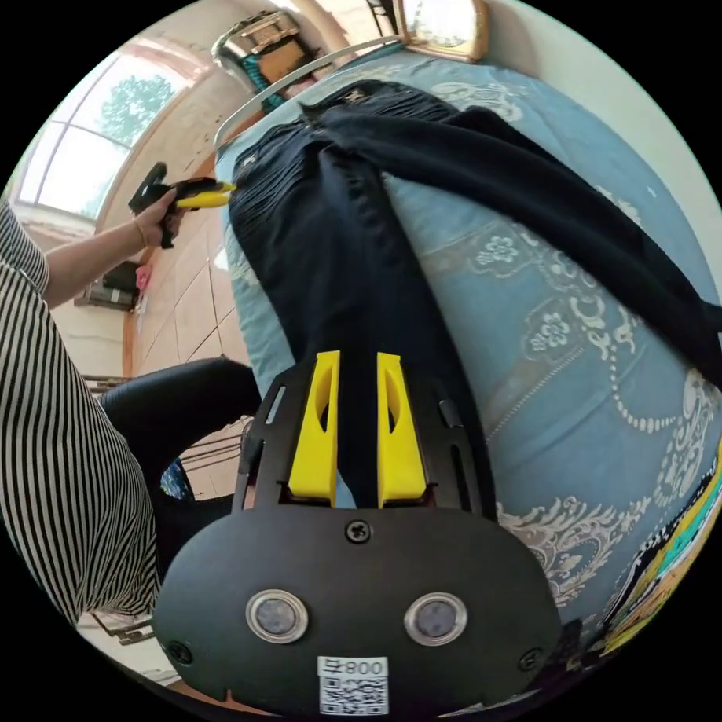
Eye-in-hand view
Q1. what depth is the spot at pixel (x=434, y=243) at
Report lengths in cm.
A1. 33.8 centimeters

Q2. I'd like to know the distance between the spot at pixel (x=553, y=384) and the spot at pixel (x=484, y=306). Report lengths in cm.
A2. 16.4 centimeters

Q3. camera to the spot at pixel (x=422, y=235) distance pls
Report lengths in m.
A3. 0.346 meters

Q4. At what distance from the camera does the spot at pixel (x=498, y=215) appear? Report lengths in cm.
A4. 29.5 centimeters

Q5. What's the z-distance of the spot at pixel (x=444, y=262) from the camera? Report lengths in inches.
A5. 13.0 inches

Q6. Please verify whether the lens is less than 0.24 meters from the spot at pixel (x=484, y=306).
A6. Nope

